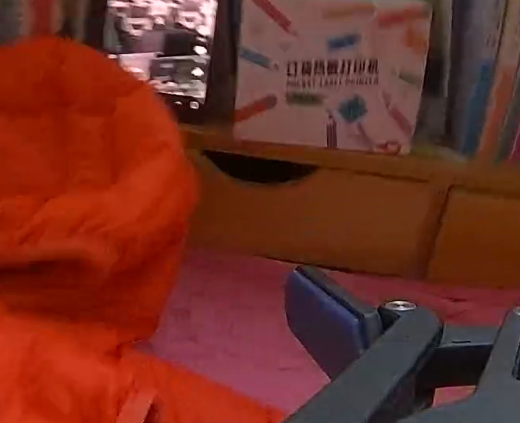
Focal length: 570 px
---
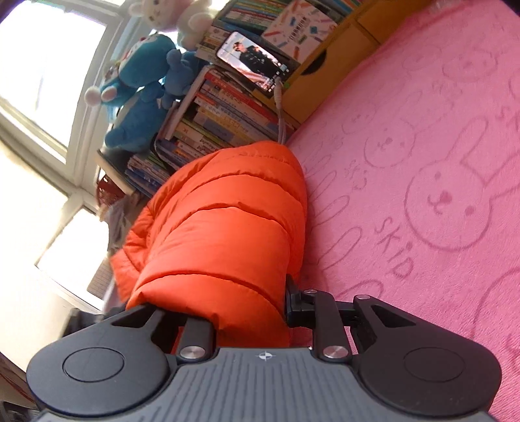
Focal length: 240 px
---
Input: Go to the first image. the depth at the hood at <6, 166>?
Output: 12.7 in
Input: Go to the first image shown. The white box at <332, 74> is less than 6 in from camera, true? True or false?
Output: false
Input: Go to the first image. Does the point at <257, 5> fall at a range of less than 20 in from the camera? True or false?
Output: true
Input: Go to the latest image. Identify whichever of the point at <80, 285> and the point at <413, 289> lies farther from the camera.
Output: the point at <80, 285>
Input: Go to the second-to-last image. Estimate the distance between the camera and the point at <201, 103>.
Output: 14.5 in
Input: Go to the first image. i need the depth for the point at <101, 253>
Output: 9.9 in
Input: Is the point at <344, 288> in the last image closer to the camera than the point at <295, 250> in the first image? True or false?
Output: true
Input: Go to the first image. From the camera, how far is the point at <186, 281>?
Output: 14.5 in
